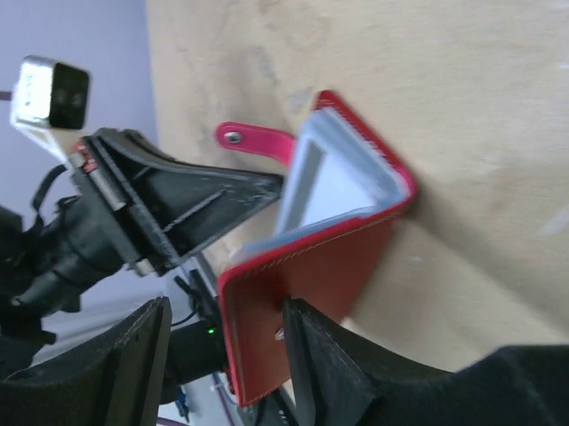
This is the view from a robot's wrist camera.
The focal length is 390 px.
**Question:** Are my finger tips less than 5cm off from the red card holder at pixel <317, 268>? (yes/no)
**Answer:** yes

